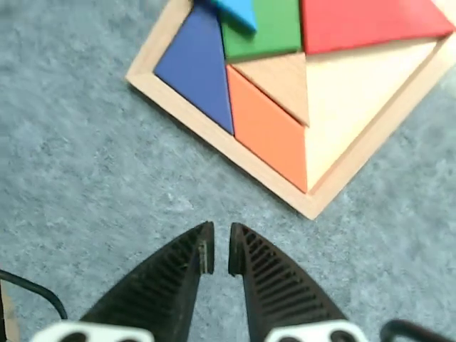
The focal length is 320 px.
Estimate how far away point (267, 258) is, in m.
0.104
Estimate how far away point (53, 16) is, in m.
0.154
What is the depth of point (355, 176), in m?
0.178
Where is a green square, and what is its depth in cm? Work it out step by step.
Location: (278, 35)
Endpoints: (222, 33), (300, 23)
Apparent span = √((300 − 222)² + (33 − 23)²) = 79 px
Real span ≈ 3.5 cm
Distance from the camera = focal length × real span ÷ apparent span = 320 × 3.5 ÷ 79 = 14.2 cm
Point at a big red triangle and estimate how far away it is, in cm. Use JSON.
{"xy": [336, 25], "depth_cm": 14.5}
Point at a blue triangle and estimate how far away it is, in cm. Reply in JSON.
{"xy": [190, 67], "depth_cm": 15.2}
